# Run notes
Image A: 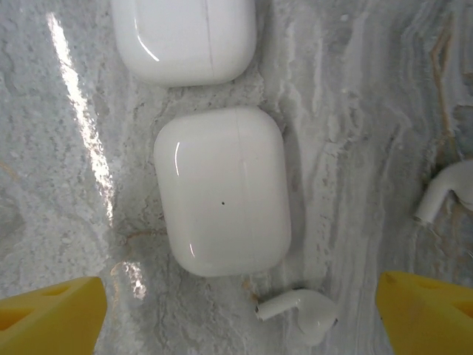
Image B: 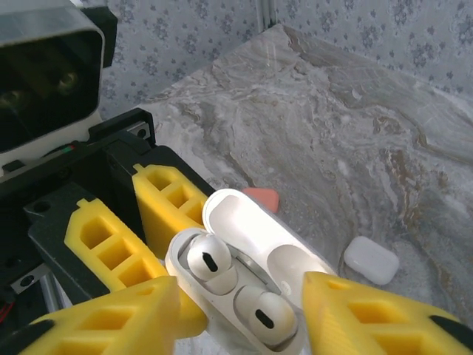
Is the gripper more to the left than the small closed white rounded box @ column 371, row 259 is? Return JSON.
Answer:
{"answer": true}
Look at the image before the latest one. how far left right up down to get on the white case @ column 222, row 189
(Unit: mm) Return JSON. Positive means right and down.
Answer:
{"right_mm": -6, "down_mm": -28}
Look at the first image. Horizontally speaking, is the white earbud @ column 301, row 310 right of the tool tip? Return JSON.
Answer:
{"answer": true}
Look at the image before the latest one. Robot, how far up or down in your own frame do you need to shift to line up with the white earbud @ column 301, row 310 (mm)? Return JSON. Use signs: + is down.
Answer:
{"down_mm": 28}
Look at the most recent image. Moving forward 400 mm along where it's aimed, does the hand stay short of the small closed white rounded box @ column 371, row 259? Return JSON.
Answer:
{"answer": false}
